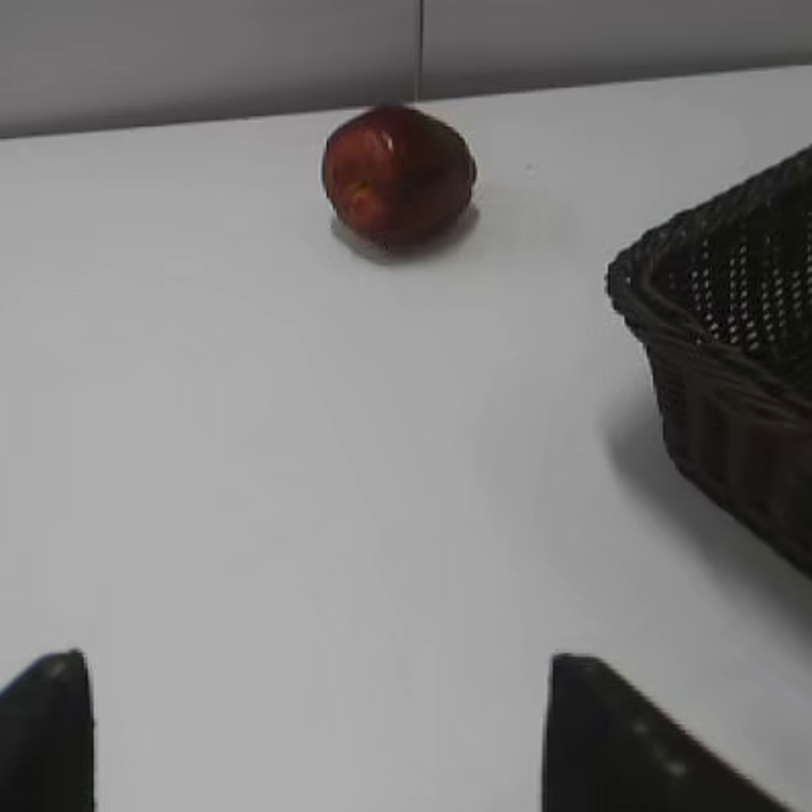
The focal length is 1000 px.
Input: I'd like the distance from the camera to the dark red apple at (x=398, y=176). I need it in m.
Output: About 0.552 m.
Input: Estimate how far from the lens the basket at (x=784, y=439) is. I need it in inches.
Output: About 13.3 in.
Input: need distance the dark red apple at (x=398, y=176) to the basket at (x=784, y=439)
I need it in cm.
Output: About 28.2 cm.
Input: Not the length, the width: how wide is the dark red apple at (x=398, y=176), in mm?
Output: About 83 mm.
